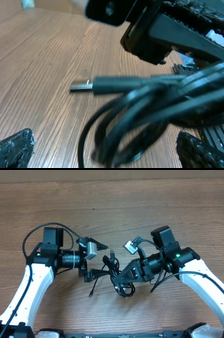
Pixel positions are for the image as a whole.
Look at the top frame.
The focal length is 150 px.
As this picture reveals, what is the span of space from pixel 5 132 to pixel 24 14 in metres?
0.684

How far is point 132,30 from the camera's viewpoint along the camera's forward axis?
138 millimetres

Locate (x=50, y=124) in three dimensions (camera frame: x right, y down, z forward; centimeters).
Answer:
(-13.4, 8.8, 32.5)

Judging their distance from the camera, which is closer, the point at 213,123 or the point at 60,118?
the point at 213,123

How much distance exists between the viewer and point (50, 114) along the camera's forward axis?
343 millimetres

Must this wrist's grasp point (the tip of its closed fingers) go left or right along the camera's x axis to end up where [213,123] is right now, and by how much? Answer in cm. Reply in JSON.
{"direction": "right", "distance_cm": 6.3}

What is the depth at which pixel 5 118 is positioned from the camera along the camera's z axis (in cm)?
31.9

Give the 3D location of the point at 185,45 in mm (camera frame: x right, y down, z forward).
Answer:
(50, -27, 106)

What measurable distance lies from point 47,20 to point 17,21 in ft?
0.425

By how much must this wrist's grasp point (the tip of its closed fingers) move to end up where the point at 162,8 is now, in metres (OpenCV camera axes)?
(0.042, -0.091, 0.019)

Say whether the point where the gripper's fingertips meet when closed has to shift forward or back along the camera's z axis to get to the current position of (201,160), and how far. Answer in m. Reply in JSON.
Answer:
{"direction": "back", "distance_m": 0.021}

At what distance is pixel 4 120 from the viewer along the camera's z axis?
314 millimetres

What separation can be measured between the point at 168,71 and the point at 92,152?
396 mm

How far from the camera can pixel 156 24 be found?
4.59 inches

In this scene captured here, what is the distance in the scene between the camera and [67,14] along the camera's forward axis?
82.9 cm

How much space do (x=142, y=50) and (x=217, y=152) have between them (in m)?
0.099

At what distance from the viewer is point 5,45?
52.2 cm

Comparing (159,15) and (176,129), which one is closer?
(159,15)

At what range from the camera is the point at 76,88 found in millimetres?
420

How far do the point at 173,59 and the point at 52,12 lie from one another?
0.687m

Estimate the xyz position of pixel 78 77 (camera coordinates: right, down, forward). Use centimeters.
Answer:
(-10.0, -1.9, 45.4)

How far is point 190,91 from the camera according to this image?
0.082m

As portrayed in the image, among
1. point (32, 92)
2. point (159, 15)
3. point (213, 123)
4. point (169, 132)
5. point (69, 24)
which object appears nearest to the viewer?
point (213, 123)

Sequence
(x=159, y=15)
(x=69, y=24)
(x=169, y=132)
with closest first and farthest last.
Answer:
(x=159, y=15), (x=169, y=132), (x=69, y=24)

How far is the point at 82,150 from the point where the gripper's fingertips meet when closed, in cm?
22.7

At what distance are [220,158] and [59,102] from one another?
1.168 ft

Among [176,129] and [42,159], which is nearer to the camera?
[42,159]
